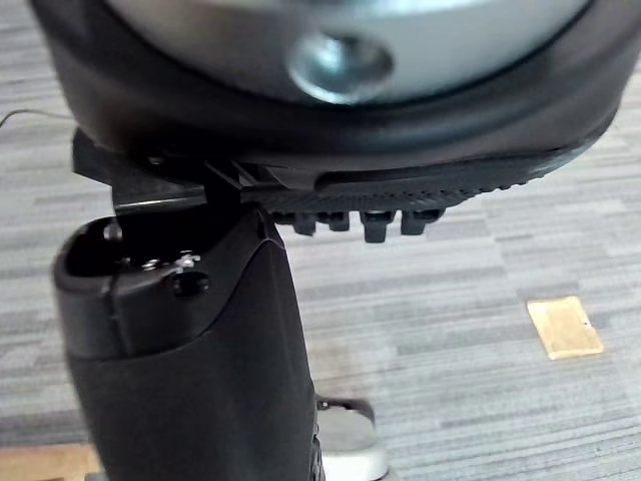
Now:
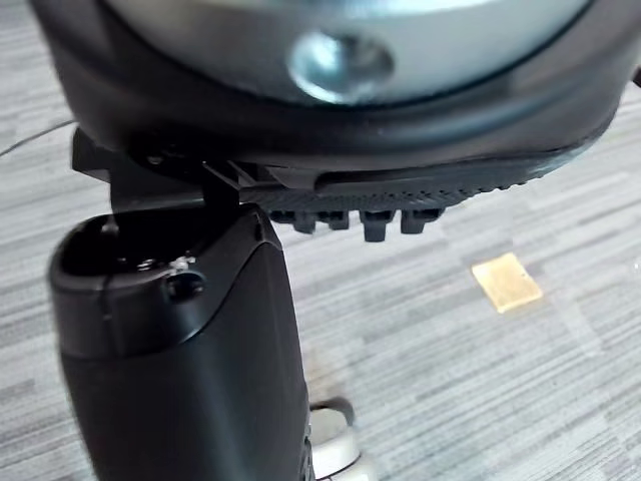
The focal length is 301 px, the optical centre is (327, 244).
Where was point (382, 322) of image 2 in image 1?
[419, 337]
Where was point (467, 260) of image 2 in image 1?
[523, 293]
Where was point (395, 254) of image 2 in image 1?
[446, 271]
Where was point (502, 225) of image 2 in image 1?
[571, 266]
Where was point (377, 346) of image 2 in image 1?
[410, 360]
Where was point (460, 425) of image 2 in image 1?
[482, 464]
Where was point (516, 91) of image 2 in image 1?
moved
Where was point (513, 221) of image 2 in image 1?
[585, 264]
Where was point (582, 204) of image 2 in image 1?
out of view
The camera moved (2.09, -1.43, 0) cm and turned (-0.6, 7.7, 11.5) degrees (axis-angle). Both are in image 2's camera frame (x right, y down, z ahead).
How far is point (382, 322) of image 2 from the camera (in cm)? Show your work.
Same point in image 1: (419, 337)
Lens distortion: small
Without the rotation = (419, 337) rotated by (0.6, -7.7, -11.5) degrees = (392, 315)
Parallax in x = 392 - 382 = 10 px
Pixels from centre = 392 - 327 = 65 px
Depth = (focal length * move right - pixels from centre * move ahead) / parallax = (301 * 2.09 - 65 * 0) / 10 = (629.09 - 0) / 10 = 629.09 / 10 = 62.9 cm
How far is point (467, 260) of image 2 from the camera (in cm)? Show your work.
Same point in image 1: (523, 293)
Lens distortion: small
Without the rotation = (523, 293) rotated by (0.6, -7.7, -11.5) degrees = (475, 253)
Parallax in x = 475 - 467 = 8 px, too small to triangulate
Depth ≈ 68.9 cm
